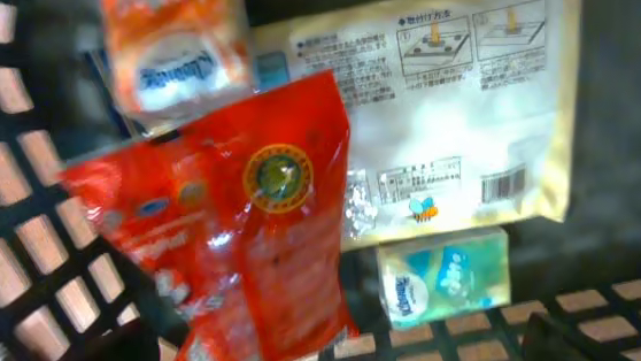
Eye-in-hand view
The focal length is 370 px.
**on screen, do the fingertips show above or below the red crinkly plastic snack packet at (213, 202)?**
Below

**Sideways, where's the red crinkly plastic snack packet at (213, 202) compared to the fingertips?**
Left 4.7 centimetres

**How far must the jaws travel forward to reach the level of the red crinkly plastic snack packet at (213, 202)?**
~5.2 centimetres

